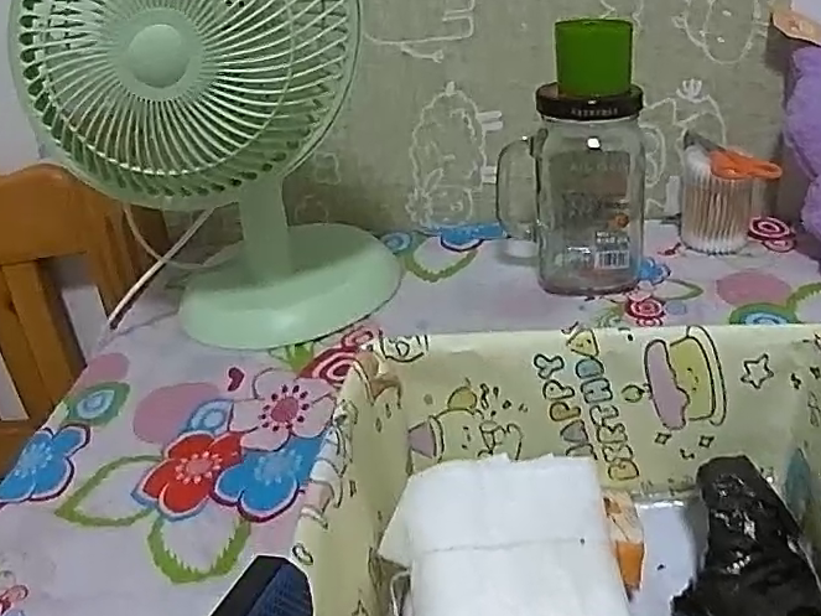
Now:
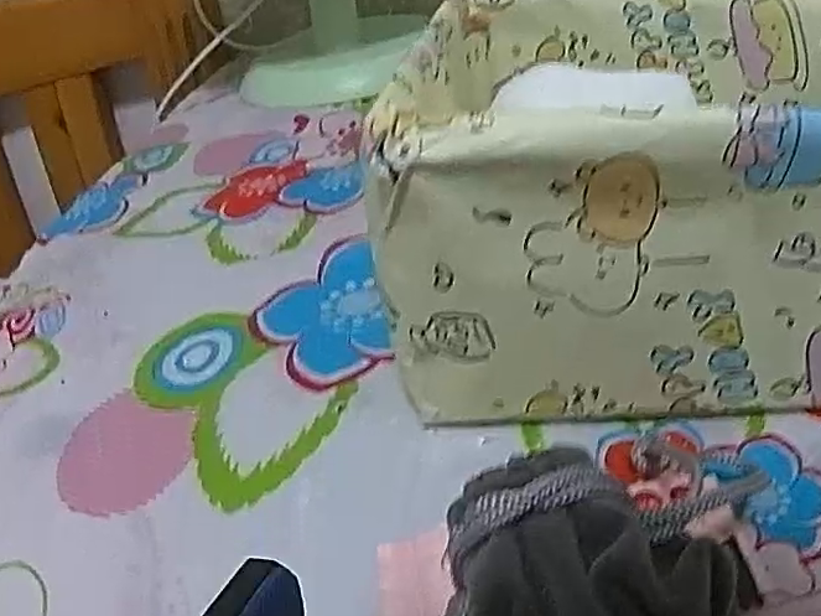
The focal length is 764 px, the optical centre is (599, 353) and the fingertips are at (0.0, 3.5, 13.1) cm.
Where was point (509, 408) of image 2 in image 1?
out of view
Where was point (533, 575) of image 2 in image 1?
out of view
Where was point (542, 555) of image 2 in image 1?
out of view
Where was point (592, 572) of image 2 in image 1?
out of view
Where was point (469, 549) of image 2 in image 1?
out of view
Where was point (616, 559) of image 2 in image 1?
out of view
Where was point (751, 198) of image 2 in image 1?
out of view
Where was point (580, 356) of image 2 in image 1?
out of view
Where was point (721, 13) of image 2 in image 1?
[635, 359]
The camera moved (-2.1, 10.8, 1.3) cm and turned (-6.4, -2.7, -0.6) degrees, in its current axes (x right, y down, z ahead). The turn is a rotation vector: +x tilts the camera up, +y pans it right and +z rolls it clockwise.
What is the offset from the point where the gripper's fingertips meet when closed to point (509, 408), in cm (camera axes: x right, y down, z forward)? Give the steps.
In image 1: out of view, so can't triangulate
Estimated depth ≈ 22.1 cm
Right of the camera = (x − centre x) × depth / focal length = (509 − 599) × 22.1 / 764 = -2.6 cm
Down from the camera = (y − centre y) × depth / focal length = (408 − 353) × 22.1 / 764 = 1.6 cm
Offset = (right, down, depth) − fingertips = (-2.6, 1.6, 22.1) − (0.0, 3.5, 13.1) = (-2.6, -1.9, 9.0) cm
If I closed now, would that point be between the fingertips? no
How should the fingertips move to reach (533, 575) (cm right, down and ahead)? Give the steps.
In image 1: out of view, so can't triangulate
Estimated depth ≈ 13.2 cm
Right of the camera ≈ -1.2 cm
Down from the camera ≈ 4.0 cm
Offset = (right, down, depth) − fingertips = (-1.2, 4.0, 13.2) − (0.0, 3.5, 13.1) = (-1.2, 0.5, 0.1) cm
If I closed now, would that point be between the fingertips? yes
